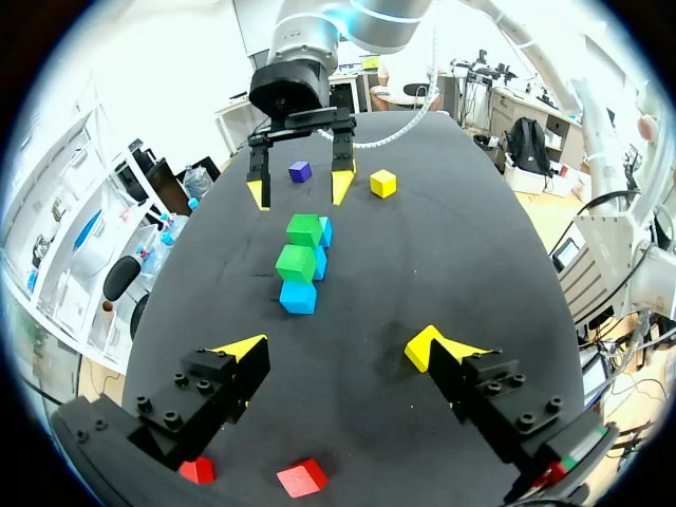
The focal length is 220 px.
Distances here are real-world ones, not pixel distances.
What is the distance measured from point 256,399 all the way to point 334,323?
123 millimetres

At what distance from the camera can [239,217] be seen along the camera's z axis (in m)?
0.376

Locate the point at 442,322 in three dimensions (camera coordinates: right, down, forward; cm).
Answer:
(10.0, 6.8, 21.4)

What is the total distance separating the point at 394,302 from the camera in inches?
9.33

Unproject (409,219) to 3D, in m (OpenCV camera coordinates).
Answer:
(0.088, -0.056, 0.309)

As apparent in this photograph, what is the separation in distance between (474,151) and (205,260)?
604 millimetres

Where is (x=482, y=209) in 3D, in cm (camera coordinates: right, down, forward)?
(21.5, -7.8, 30.4)

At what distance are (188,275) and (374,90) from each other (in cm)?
245.0

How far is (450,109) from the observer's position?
204.1 cm

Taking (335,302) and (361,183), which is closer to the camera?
(335,302)

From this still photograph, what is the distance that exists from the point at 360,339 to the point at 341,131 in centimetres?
22.4

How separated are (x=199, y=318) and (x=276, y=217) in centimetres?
20.4

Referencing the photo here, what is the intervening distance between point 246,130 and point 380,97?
6.992 ft

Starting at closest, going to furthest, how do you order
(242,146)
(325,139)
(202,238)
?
(202,238)
(325,139)
(242,146)

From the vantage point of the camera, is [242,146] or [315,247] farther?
[242,146]

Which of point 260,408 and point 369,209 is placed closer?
point 260,408

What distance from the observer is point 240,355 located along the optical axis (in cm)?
7.5

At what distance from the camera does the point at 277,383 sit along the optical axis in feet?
0.645

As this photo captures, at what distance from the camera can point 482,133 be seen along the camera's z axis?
1.831m

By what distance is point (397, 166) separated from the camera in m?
0.400

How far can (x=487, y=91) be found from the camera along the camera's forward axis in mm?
1332

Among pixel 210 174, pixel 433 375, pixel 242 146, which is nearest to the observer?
pixel 433 375

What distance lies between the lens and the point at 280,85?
152 mm
